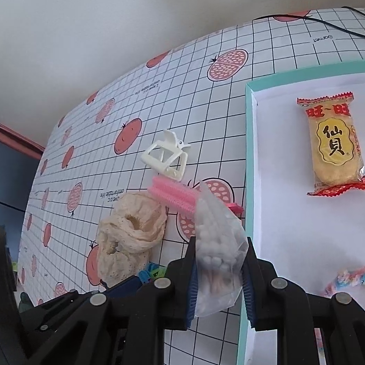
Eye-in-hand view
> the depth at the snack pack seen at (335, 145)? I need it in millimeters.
124 mm
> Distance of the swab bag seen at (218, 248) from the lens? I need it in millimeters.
89 mm
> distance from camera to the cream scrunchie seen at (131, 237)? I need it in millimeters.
206 mm
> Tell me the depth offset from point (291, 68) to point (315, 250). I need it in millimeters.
-72 mm
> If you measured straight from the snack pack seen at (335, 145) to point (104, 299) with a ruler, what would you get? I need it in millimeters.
167 mm
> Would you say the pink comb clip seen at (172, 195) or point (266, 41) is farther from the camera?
point (266, 41)
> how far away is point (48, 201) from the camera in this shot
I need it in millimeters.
535 mm
